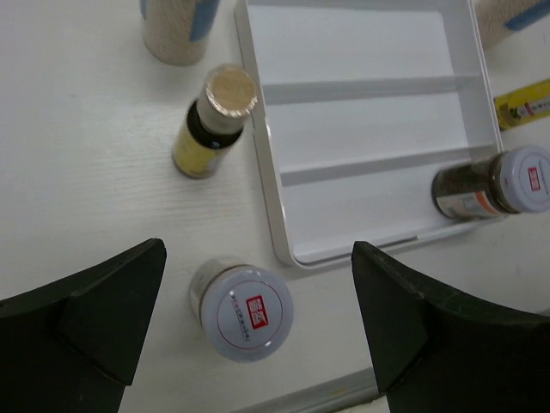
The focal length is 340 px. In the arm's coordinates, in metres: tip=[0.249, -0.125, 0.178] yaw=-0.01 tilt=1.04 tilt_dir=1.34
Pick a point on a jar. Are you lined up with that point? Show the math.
Jar: pixel (504, 184)
Going straight down, the gripper lands at: (199, 247)
Gap right in the picture ≈ 0.248 m
Gap up in the picture ≈ 0.056 m
Picture right, in the arm's axes = (cos(yaw), sin(yaw)) = (cos(-0.01), sin(-0.01)) = (1.000, -0.010)
Picture up, in the arm's axes = (-sin(yaw), cos(yaw)) = (0.010, 1.000)
Move = gap right × picture right + gap up × picture up = 0.248 × (1.000, -0.010) + 0.056 × (0.010, 1.000) = (0.249, 0.054) m
Target = tip + move = (0.249, -0.125) + (0.249, 0.054) = (0.498, -0.071) m
Distance to move = √(0.249² + 0.054²) = 0.255 m
Lined up (within 0.02 m)? 0.255 ≥ 0.02, so no
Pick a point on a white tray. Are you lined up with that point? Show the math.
White tray: pixel (375, 102)
Going straight down, the gripper lands at: (199, 247)
Gap right in the picture ≈ 0.183 m
Gap up in the picture ≈ 0.159 m
Picture right, in the arm's axes = (cos(yaw), sin(yaw)) = (cos(-0.01), sin(-0.01)) = (1.000, -0.010)
Picture up, in the arm's axes = (-sin(yaw), cos(yaw)) = (0.010, 1.000)
Move = gap right × picture right + gap up × picture up = 0.183 × (1.000, -0.010) + 0.159 × (0.010, 1.000) = (0.185, 0.157) m
Target = tip + move = (0.249, -0.125) + (0.185, 0.157) = (0.434, 0.032) m
Distance to move = √(0.185² + 0.157²) = 0.243 m
Lined up (within 0.02 m)? 0.243 ≥ 0.02, so no
